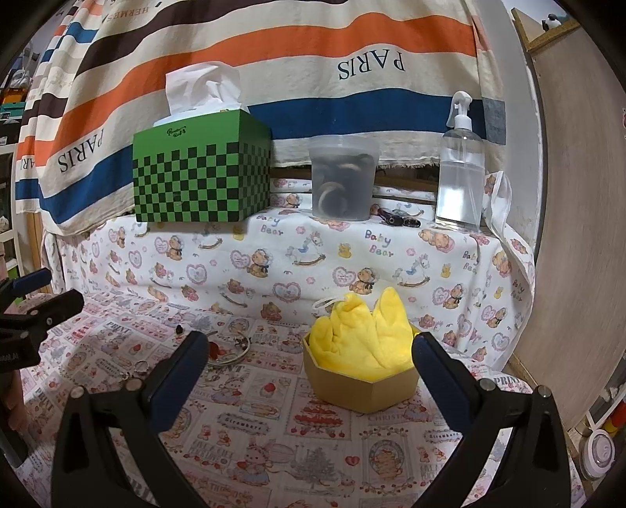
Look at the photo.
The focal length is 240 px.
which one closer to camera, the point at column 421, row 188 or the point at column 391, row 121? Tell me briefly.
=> The point at column 391, row 121 is the nearer one.
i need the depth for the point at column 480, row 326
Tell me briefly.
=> Approximately 28.5 cm.
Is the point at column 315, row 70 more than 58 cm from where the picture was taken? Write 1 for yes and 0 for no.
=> 0
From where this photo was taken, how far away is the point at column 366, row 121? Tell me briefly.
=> It's about 30.0 cm away.
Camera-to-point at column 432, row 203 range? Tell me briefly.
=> About 35.6 cm.
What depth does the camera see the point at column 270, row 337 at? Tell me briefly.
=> Looks like 28.6 cm.
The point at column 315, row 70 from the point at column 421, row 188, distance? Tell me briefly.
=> Roughly 26.4 cm in a straight line.
